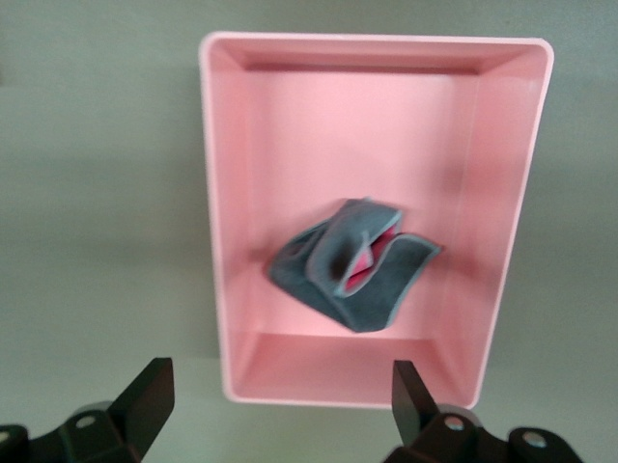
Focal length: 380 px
- How far away does the bin @ (217, 242) sit from the point where this was shot?
[a] 8 inches
[b] 12 inches
[c] 6 inches
- b
- Depth to point (507, 122), please.
[a] 25 inches
[b] 6 inches
[c] 3 inches
[d] 12 inches
- d
- Can you tell how far point (393, 426) is from the camera?
[a] 12 inches
[b] 52 inches
[c] 32 inches
[d] 19 inches
- d
